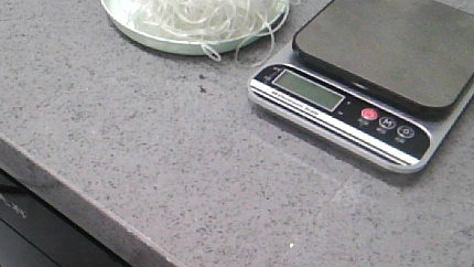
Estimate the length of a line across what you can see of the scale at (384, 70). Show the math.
Real size ≈ 14.2 cm
Opposite edges: (301, 27), (463, 108)
Size in pixels = √((463 − 301)² + (108 − 27)²) = 181 px
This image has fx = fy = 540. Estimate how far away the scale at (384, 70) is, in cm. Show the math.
Depth = focal length × real size ÷ size in pixels = 540 × 14.2 ÷ 181 = 42.4 cm
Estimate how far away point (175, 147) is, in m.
0.42
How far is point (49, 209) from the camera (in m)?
0.51
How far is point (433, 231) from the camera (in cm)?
37.3
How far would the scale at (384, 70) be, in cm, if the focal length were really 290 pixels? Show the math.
Depth = focal length × real size ÷ size in pixels = 290 × 14.2 ÷ 181 = 22.8 cm
